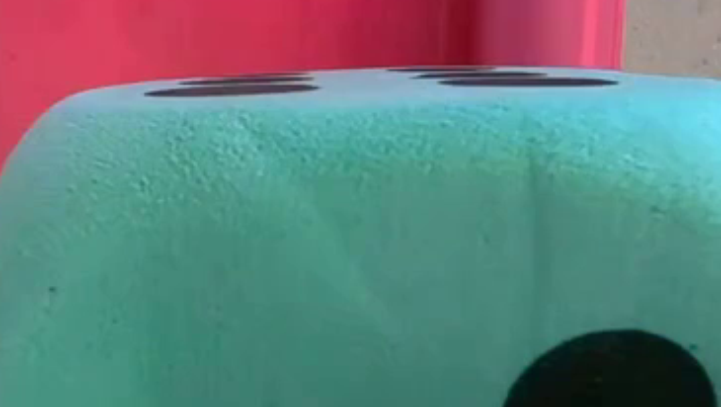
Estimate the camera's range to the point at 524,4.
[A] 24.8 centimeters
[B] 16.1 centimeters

B

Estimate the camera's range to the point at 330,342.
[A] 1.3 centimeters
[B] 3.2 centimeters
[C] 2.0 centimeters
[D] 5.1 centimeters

D

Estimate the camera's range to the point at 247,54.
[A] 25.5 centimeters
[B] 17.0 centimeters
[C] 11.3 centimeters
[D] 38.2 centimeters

B

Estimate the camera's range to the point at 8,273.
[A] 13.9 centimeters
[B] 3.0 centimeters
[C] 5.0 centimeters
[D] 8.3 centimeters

C

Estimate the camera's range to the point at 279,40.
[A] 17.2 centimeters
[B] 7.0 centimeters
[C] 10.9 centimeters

A

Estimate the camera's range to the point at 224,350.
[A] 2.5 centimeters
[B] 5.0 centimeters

B

